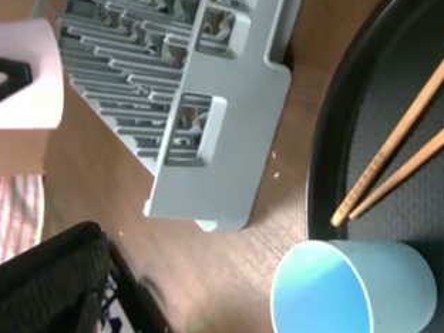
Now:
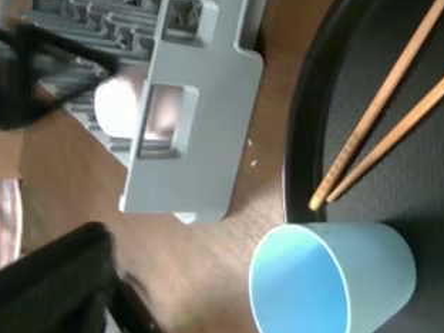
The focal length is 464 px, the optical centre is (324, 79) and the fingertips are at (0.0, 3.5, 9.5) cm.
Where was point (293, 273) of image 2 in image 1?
[316, 288]
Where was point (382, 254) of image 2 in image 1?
[404, 274]
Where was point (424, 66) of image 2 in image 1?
out of view
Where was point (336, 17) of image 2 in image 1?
[367, 37]
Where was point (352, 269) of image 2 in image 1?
[375, 288]
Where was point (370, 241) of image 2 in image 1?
[393, 261]
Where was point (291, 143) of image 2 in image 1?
[315, 160]
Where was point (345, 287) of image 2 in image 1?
[368, 305]
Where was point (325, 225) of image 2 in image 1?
[348, 243]
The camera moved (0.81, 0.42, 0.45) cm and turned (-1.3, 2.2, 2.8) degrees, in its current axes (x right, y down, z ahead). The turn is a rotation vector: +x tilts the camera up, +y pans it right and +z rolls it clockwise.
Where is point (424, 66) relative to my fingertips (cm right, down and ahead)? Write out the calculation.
Same point in image 1: out of view, so can't triangulate
Depth by eye ≈ 30.5 cm
Right of the camera = (x - centre x) · depth / focal length = (424 - 324) · 30.5 / 464 = 6.6 cm
Down from the camera = (y - centre y) · depth / focal length = (66 - 79) · 30.5 / 464 = -0.9 cm
From the fingertips = (right, down, depth) - fingertips = (6.6, -0.9, 30.5) - (0.0, 3.5, 9.5) = (6.6, -4.4, 21.0) cm
Between the fingers? no
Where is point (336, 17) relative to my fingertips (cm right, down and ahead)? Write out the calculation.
Same point in image 1: (367, 37)
Lens distortion: small
With the camera's turn undone = (367, 37) rotated by (1.3, -2.2, -2.8) degrees = (347, 25)
Shift in x = 347 - 336 = 11 px
Pixels from centre = 347 - 324 = 23 px
Depth = (focal length · move right - pixels from centre · move ahead) / shift = (464 · 0.81 - 23 · 0.45) / 11 = (375.84 - 10.35) / 11 = 365.49 / 11 = 33.2 cm
Right of the camera = (x - centre x) · depth / focal length = (336 - 324) · 33.2 / 464 = 0.9 cm
Down from the camera = (y - centre y) · depth / focal length = (17 - 79) · 33.2 / 464 = -4.4 cm
From the fingertips = (right, down, depth) - fingertips = (0.9, -4.4, 33.2) - (0.0, 3.5, 9.5) = (0.9, -7.9, 23.7) cm
Between the fingers? no
